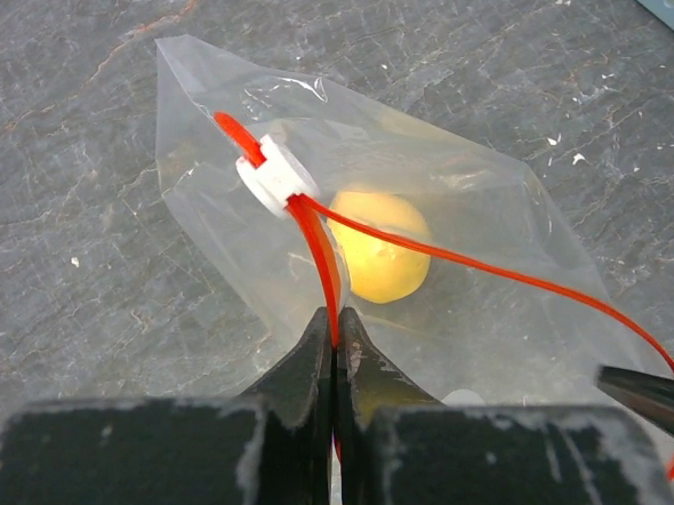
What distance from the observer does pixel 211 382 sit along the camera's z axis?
1.236 feet

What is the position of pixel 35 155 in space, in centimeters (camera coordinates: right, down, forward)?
(-28.9, -9.3, 42.9)

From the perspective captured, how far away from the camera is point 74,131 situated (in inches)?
16.84

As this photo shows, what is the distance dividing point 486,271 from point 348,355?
0.943 ft

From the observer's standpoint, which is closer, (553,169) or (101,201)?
(553,169)

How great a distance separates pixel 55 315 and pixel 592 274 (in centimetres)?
46.4

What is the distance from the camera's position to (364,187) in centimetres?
38.3

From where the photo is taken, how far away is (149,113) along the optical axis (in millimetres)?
420

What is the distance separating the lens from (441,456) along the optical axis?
31 millimetres

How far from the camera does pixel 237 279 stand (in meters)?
0.386

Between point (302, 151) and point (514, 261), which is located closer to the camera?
point (514, 261)

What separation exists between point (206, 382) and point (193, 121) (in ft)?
0.765

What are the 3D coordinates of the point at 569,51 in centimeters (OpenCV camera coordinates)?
(20.0, -17.2, 37.9)

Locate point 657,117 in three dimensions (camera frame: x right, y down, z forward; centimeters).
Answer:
(26.5, -11.2, 36.2)

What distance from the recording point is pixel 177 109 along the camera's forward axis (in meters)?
0.416

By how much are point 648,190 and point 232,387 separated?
1.241 ft

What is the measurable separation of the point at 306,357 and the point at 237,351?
29.5cm

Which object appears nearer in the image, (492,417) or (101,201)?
(492,417)

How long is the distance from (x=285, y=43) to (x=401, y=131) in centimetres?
13.9

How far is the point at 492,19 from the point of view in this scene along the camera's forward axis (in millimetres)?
391

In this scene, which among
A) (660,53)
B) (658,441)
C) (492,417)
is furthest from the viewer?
(660,53)

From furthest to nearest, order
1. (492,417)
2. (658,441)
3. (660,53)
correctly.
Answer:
(660,53) > (658,441) > (492,417)

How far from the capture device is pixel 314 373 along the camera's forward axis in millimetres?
91
